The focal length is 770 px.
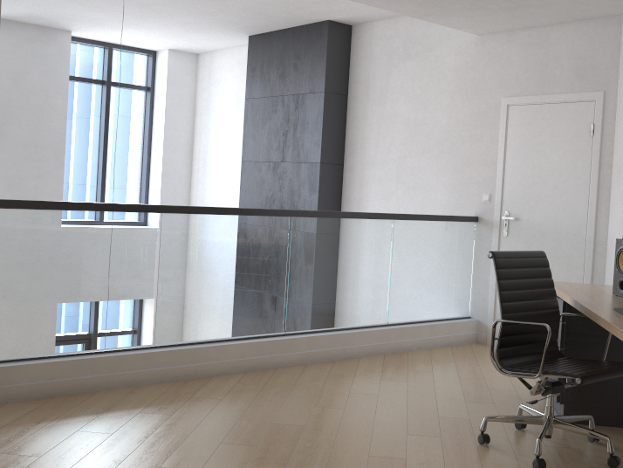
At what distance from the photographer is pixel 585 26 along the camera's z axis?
5.89 metres

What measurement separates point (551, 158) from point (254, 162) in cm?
384

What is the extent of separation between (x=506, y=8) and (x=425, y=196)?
2078mm

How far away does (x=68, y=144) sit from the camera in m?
10.2

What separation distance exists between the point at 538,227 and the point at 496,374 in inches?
53.3

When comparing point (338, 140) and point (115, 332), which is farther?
point (338, 140)

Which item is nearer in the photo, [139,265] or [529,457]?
[529,457]

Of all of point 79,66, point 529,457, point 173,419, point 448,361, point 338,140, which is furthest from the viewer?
point 79,66

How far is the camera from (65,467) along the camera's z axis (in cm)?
343

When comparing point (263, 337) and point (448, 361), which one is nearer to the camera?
point (263, 337)

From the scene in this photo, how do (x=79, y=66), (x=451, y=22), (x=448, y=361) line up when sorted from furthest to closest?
(x=79, y=66), (x=451, y=22), (x=448, y=361)

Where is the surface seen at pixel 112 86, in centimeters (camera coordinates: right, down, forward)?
(-263, -197, 1038)

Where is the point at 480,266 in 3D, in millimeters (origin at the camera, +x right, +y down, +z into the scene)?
(1476, 286, 6709)

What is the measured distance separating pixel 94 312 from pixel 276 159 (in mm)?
4221

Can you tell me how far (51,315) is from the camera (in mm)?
4535

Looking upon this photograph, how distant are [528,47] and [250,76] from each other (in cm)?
371

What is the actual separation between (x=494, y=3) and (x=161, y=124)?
594cm

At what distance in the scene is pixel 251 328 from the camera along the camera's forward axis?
5387 mm

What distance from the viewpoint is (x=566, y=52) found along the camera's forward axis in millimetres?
6021

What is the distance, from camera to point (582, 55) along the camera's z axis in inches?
233

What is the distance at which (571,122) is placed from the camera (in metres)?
5.99

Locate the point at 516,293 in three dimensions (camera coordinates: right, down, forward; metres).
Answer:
(1.06, 0.31, 3.97)

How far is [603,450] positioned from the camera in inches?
156
